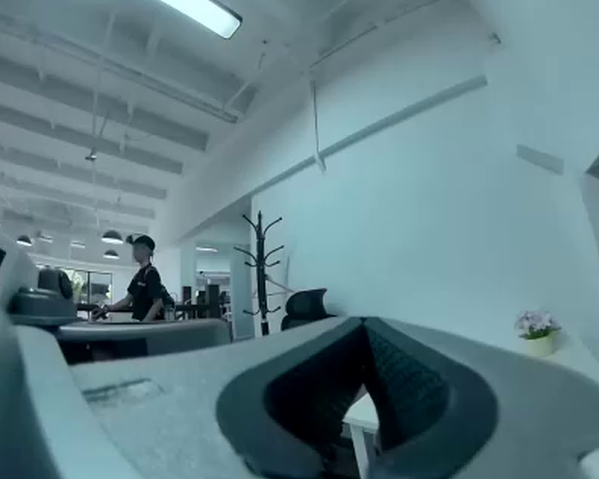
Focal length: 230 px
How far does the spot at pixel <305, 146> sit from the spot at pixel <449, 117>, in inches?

Straight line: 47.3 in.

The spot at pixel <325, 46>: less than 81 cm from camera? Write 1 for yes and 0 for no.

0

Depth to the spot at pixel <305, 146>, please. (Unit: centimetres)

I'd say 188.6 cm.

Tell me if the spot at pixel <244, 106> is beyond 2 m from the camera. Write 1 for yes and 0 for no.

1

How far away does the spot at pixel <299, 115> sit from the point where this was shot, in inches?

I'd estimate 79.9 in.

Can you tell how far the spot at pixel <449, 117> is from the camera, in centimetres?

102.3 cm, roughly.

